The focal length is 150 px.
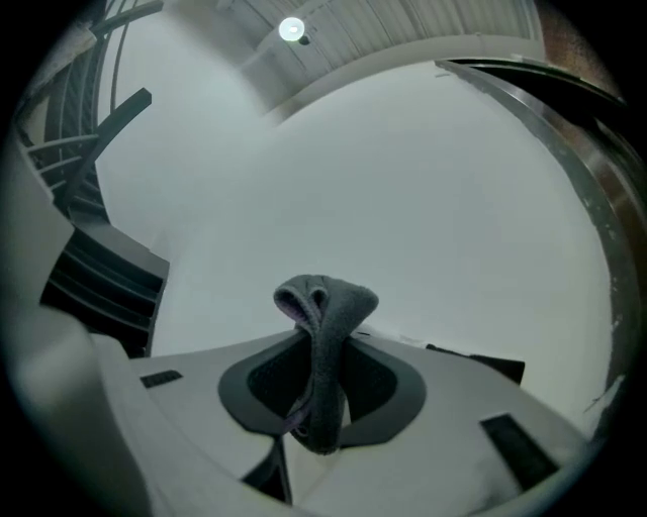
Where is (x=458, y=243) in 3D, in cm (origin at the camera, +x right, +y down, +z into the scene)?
(11.0, -0.7, 9.9)

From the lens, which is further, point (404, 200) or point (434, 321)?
point (404, 200)

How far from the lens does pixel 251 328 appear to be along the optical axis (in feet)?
0.57

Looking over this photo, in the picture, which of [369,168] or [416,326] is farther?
[369,168]

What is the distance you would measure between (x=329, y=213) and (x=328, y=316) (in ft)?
0.47

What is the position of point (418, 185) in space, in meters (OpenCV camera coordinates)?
(0.107, -0.076, 0.147)

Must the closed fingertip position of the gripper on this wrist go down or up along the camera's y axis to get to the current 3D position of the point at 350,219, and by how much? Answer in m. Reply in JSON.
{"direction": "up", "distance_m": 0.091}

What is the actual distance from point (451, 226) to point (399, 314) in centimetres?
8.9

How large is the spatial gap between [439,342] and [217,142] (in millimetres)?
1349

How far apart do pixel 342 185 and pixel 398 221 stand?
4.51 inches

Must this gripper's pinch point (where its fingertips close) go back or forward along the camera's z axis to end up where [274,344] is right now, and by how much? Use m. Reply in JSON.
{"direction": "back", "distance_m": 0.034}

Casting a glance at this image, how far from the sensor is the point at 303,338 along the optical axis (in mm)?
84

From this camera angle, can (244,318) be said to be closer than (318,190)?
Yes

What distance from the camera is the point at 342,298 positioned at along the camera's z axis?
0.312ft

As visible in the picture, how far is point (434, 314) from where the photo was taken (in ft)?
0.29

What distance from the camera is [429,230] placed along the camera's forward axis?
0.12m

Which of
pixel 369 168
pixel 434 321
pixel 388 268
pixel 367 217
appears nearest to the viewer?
pixel 434 321

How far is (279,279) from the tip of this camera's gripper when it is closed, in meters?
0.10

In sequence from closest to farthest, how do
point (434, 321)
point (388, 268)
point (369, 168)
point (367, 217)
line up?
point (434, 321)
point (388, 268)
point (367, 217)
point (369, 168)

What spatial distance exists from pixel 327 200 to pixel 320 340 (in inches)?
7.32

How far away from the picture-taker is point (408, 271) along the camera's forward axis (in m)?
0.11

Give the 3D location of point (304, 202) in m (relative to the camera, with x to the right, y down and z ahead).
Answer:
(-0.032, -0.083, 0.245)

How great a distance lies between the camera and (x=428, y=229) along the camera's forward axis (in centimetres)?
11.9

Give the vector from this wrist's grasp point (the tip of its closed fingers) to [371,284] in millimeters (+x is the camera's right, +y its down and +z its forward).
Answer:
(48, -25, 18)

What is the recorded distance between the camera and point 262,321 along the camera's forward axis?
0.17 m

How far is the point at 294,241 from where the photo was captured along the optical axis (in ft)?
0.68

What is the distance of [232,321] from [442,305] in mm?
263
